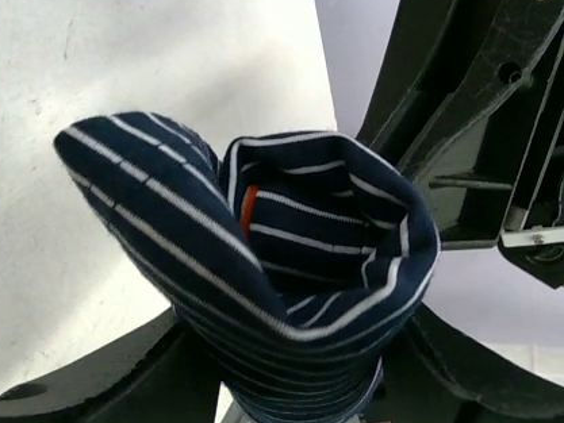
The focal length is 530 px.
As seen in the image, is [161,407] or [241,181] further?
[241,181]

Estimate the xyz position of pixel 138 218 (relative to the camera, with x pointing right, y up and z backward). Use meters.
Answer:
(-0.022, -0.001, -0.085)

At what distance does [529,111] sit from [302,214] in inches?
4.58

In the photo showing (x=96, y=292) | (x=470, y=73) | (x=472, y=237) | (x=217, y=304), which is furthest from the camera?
(x=96, y=292)

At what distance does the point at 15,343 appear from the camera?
25.8cm

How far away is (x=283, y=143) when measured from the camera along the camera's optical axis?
4.52 inches

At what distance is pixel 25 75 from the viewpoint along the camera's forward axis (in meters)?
0.265

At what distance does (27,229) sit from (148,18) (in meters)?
0.160

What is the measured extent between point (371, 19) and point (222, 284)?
2.092 feet

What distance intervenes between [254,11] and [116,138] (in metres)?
0.424

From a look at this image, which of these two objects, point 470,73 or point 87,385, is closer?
point 87,385

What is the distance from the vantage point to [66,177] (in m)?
0.287

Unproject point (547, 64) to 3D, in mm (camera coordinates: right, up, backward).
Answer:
(95, 53, -184)

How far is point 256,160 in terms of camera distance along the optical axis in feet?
0.387

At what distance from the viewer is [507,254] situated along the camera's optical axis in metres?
0.291

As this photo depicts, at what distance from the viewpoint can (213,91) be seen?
41.6cm

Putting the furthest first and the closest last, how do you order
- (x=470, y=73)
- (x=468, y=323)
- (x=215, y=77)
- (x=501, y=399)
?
1. (x=468, y=323)
2. (x=215, y=77)
3. (x=470, y=73)
4. (x=501, y=399)

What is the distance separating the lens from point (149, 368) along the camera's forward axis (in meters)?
0.087

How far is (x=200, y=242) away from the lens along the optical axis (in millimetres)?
83

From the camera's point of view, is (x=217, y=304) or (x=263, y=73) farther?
(x=263, y=73)

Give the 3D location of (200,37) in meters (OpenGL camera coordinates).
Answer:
(-0.059, 0.129, -0.401)

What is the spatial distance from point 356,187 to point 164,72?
0.920ft

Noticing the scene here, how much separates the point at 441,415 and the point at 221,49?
39.3 centimetres
